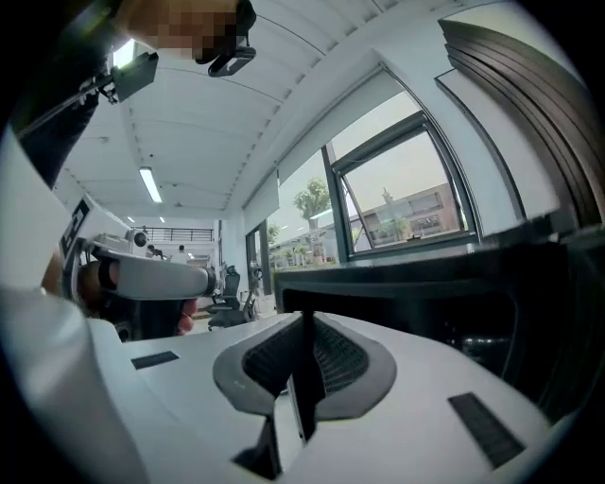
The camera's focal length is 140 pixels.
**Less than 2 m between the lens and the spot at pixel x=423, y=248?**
yes

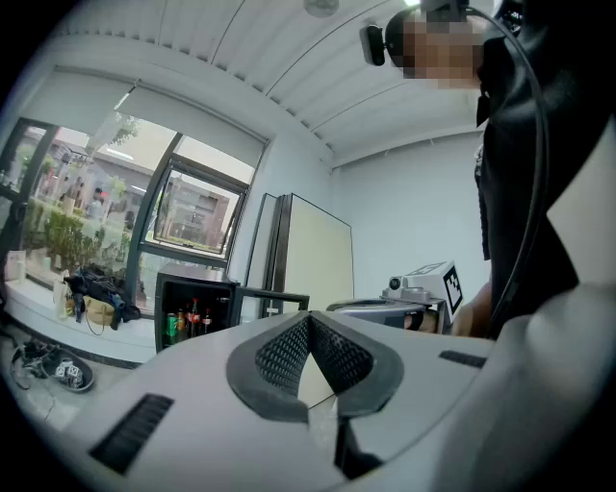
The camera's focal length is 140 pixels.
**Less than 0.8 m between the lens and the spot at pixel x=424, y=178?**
no

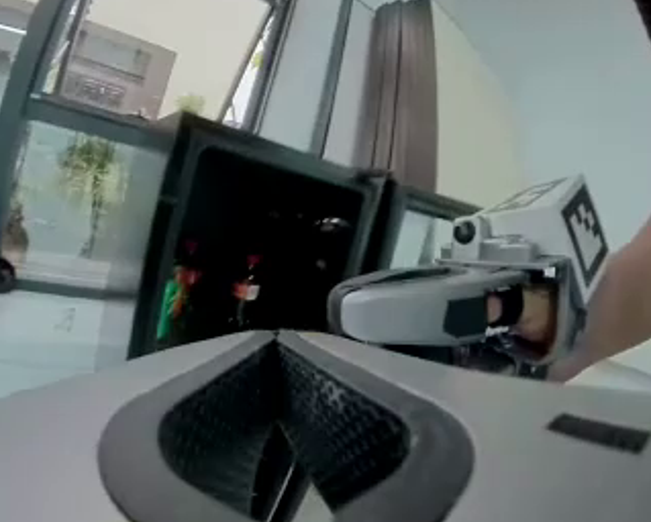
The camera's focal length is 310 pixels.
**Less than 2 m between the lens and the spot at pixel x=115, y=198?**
yes

